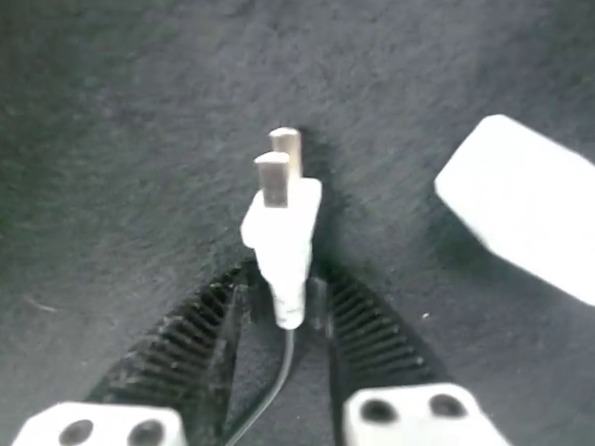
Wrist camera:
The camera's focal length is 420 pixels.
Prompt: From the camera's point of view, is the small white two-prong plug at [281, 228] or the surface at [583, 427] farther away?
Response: surface at [583, 427]

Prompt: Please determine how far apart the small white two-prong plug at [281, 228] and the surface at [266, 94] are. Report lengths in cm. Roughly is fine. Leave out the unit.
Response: 3

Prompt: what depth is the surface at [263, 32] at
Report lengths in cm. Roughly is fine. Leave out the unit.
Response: 9

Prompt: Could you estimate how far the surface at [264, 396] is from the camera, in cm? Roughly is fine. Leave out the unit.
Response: 14

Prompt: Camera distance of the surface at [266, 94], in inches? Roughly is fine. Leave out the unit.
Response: 4

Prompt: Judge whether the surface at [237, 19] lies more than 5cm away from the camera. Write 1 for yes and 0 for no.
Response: 1

